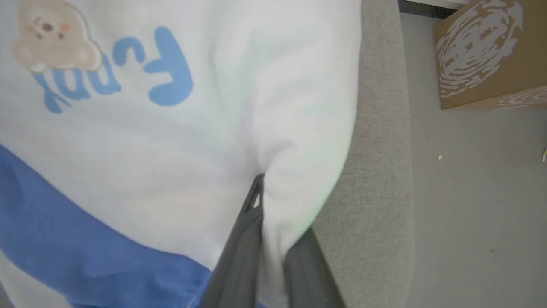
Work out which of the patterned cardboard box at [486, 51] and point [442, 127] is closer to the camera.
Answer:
The patterned cardboard box at [486, 51].
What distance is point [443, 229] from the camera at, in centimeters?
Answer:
Approximately 53.5 cm.
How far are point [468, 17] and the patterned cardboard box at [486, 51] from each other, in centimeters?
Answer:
Approximately 10.5 cm.
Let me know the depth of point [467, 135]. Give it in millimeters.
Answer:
Approximately 561 mm.
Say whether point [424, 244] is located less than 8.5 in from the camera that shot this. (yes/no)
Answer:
No.
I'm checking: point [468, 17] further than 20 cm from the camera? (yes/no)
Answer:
Yes.
